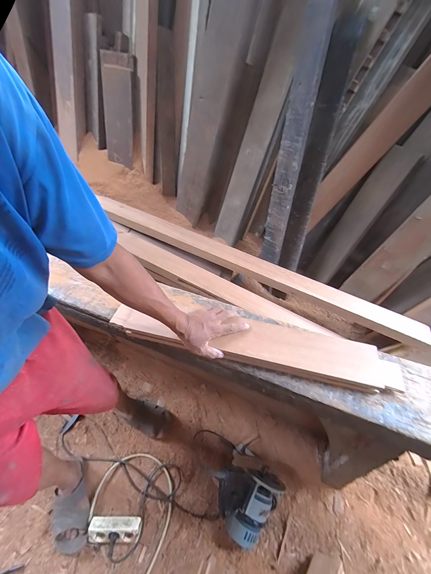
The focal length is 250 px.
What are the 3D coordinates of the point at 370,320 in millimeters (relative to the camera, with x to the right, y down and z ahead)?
(538, 116, 869)

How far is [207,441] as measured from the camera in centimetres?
99.6

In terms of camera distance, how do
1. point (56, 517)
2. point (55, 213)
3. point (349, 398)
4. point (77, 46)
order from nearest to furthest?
point (55, 213) < point (349, 398) < point (56, 517) < point (77, 46)

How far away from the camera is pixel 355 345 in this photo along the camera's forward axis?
23.87 inches

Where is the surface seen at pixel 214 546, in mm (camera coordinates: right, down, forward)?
(-5, 827, 795)

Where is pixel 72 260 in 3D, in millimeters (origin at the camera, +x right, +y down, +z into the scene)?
(-205, -38, 357)

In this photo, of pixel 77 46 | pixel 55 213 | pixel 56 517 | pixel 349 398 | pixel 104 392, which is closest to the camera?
pixel 55 213

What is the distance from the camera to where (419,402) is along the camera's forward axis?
1.784 ft

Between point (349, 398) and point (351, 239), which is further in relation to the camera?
point (351, 239)

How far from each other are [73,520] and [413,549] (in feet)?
3.540

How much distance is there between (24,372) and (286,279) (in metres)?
0.815

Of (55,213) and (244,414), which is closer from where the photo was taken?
(55,213)

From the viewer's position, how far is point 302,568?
2.461 ft

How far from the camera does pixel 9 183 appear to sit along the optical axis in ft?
0.767

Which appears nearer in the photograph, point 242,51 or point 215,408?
point 242,51

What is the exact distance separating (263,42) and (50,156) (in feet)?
2.698

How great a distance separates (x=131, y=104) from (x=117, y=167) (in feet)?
0.864

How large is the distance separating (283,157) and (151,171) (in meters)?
0.621

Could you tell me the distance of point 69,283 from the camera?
2.527ft

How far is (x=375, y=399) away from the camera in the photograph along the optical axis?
54.8 cm

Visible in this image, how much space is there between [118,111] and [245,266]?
86.6 cm

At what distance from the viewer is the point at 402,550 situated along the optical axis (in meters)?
0.763

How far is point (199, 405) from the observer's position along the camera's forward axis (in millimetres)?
1084
